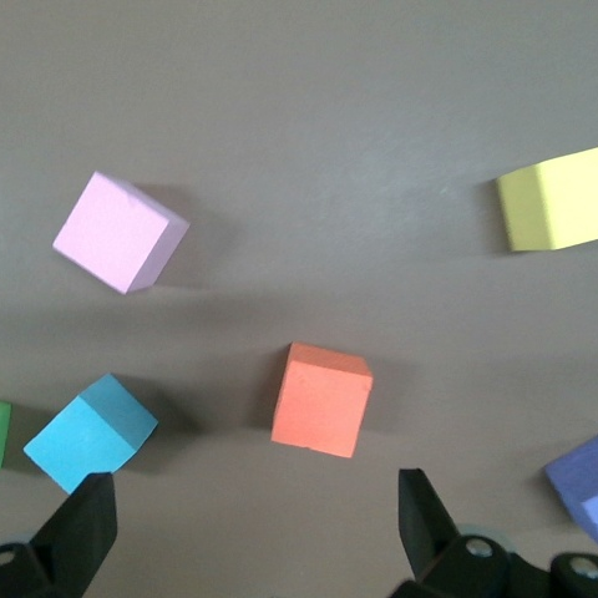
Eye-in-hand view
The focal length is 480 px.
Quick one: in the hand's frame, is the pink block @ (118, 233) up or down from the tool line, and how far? up by 8.6 cm
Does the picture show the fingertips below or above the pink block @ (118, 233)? below
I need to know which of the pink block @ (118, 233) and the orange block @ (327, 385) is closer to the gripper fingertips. orange block
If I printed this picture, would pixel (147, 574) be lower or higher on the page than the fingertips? lower
